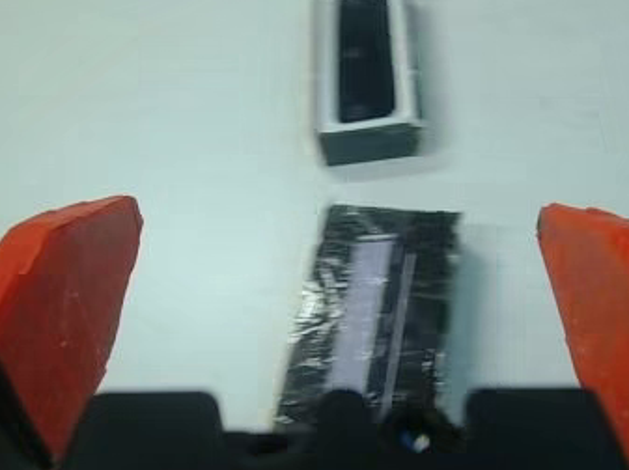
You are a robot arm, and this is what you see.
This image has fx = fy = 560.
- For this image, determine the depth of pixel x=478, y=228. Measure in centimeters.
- 23.7 cm
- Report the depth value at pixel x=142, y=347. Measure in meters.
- 0.242 m
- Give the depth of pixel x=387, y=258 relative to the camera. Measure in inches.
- 8.3 in
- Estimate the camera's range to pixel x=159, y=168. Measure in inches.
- 11.8 in
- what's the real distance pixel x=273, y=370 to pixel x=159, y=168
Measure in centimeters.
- 13.4 cm
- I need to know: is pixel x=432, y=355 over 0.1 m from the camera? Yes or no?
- Yes
